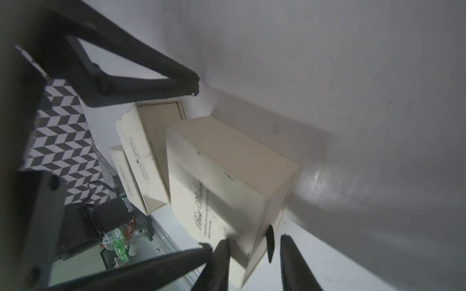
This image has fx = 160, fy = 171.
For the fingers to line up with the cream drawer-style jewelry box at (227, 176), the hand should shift 0.010 metres left.
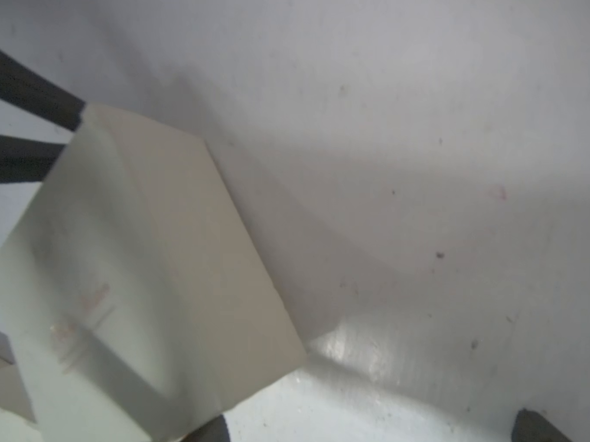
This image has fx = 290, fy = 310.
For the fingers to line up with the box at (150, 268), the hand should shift 0.059 metres left.
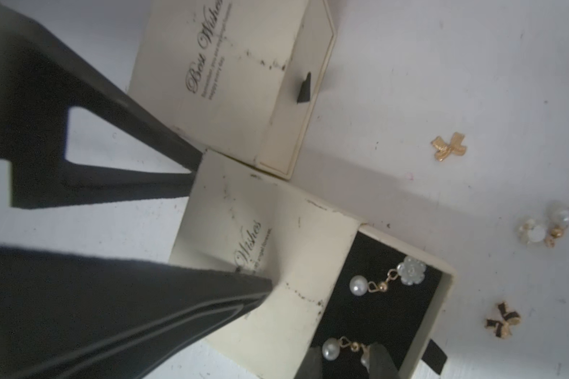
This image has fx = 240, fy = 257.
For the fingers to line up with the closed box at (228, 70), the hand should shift 0.048 metres left.
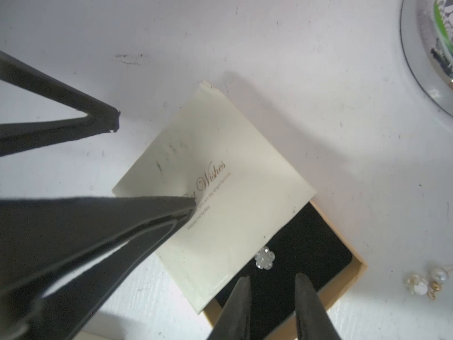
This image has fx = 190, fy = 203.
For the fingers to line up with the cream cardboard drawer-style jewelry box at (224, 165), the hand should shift 0.021 metres left.
